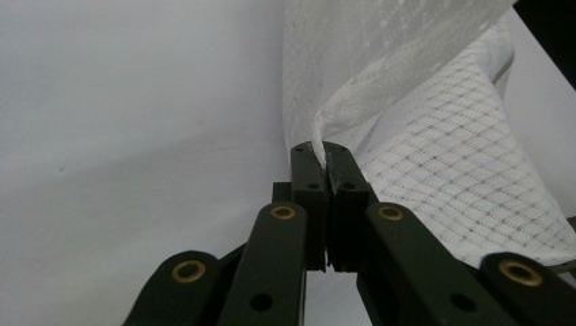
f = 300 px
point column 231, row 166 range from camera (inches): 6
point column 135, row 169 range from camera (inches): 5
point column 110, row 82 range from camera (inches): 6
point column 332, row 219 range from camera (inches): 3
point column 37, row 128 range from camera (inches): 5
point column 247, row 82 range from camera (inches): 7
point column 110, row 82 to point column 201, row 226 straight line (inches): 3
